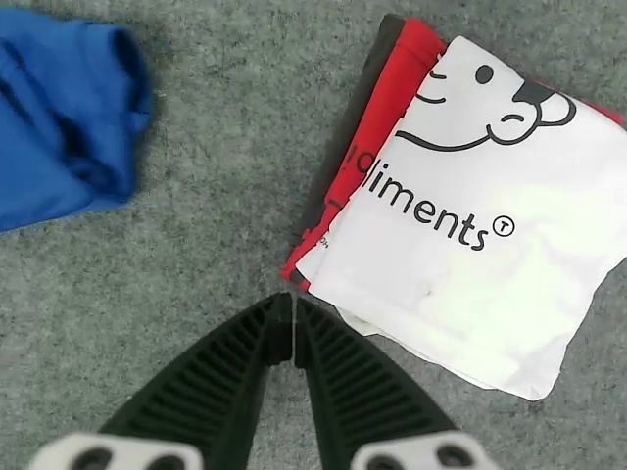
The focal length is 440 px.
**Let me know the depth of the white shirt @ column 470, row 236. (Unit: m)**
0.246 m.

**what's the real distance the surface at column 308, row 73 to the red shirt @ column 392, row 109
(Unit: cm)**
6.0 cm.

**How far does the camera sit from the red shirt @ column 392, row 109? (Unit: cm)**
25.4 cm.

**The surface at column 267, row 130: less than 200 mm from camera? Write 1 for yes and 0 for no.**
0

